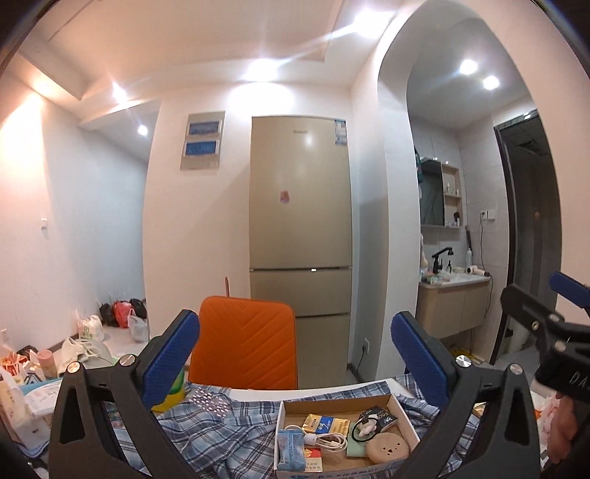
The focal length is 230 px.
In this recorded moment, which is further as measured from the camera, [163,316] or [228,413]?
[163,316]

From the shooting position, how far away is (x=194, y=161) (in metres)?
1.504

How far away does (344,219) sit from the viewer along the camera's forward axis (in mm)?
1108

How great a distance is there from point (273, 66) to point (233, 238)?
1.393m

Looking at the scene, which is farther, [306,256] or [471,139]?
[471,139]

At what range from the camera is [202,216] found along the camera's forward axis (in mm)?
1523

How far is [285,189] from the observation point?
1074 millimetres

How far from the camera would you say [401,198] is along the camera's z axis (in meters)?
1.214

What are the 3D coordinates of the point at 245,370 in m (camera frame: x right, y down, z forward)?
(-0.162, 0.412, 0.657)

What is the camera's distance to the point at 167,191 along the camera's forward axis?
1.490 metres

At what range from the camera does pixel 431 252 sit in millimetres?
1687

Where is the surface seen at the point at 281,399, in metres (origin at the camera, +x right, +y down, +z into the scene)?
(-0.028, 0.357, 0.440)

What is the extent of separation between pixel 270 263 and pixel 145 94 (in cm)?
199.2

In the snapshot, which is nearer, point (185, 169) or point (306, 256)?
point (306, 256)

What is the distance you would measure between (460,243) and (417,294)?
0.896 m

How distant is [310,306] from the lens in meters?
1.095

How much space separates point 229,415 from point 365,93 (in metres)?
1.889

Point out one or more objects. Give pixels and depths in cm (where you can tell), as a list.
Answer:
- white cable (328, 439)
- orange chair (245, 350): 66.9 cm
- shallow cardboard box (334, 402): 37.8 cm
- blue tissue pack (290, 452)
- beige fridge (301, 236): 108.5 cm
- blue plaid shirt (221, 439)
